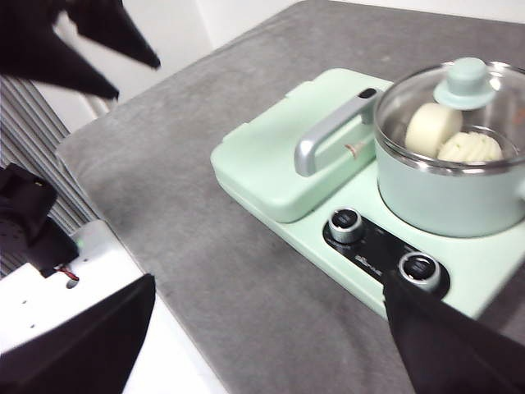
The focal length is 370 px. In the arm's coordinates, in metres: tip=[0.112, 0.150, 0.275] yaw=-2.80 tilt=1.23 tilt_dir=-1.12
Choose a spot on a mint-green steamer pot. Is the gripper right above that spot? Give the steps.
Mint-green steamer pot: pixel (449, 199)
Spot straight below the gripper: below the picture
Gap right in the picture ≈ 0.119 m
Gap up in the picture ≈ 0.167 m
Picture right, in the arm's axes = (cos(yaw), sin(yaw)) = (cos(-2.80), sin(-2.80)) = (-0.942, -0.335)
Picture up, in the arm's axes = (-sin(yaw), cos(yaw)) = (0.335, -0.942)
Move = gap right * picture right + gap up * picture up = 0.119 * (-0.942, -0.335) + 0.167 * (0.335, -0.942) = (-0.056, -0.197) m
Goal = tip + move = (0.112, 0.150) + (-0.056, -0.197) = (0.056, -0.047) m
Distance to move = sqrt((-0.056)^2 + (-0.197)^2) = 0.205 m
Lined up (within 0.02 m)? 0.205 >= 0.02, so no
